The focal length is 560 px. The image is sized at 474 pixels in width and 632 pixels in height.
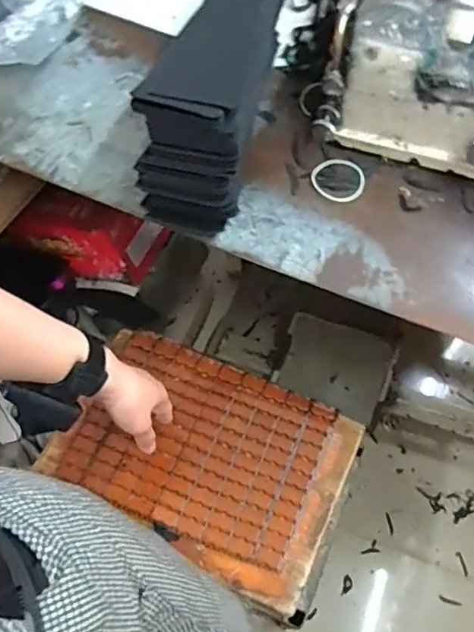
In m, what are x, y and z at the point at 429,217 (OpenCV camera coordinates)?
(0.202, -0.100, 0.580)

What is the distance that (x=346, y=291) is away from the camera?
539mm

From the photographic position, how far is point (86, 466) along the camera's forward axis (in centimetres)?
65.1

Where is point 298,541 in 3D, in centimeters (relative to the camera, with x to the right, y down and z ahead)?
(6.9, 25.1, 59.6)

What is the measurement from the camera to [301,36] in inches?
28.27

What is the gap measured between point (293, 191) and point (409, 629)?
898 millimetres

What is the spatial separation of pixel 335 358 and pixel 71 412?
796 millimetres

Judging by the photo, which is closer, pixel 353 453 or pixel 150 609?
pixel 150 609

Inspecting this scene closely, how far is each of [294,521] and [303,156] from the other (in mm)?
405

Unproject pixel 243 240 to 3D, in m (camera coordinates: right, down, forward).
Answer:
(0.009, -0.074, 0.569)

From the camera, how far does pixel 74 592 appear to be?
35.5 centimetres

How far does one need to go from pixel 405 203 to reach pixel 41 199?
2.118ft

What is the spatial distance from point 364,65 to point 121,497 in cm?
51.9

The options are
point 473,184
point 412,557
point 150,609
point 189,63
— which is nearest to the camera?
point 150,609

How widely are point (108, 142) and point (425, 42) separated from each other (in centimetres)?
33.9

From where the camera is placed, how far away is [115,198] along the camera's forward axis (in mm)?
605

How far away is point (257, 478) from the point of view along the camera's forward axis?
2.079 ft

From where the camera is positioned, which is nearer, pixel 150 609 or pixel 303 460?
pixel 150 609

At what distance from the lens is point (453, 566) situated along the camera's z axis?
42.24 inches

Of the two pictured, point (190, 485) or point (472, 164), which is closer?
point (472, 164)

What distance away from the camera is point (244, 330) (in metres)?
1.437

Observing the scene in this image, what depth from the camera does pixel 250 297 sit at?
4.840 feet

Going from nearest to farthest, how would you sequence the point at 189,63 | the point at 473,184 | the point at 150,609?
the point at 150,609 < the point at 189,63 < the point at 473,184
